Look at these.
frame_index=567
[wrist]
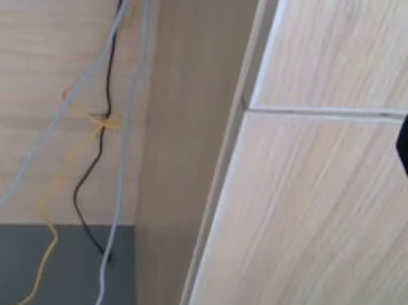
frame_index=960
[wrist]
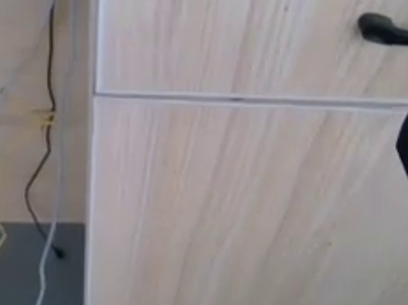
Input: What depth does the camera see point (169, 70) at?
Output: about 364 millimetres
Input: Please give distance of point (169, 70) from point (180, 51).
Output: about 16 millimetres
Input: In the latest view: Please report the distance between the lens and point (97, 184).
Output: about 439 millimetres
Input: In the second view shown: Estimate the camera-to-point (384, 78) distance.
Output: about 387 millimetres
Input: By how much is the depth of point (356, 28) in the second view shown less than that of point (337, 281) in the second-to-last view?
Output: 197 millimetres
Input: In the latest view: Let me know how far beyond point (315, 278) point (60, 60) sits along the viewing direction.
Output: about 385 millimetres
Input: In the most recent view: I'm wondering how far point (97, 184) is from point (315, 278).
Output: about 242 millimetres
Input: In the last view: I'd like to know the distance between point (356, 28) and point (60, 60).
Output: about 680 millimetres
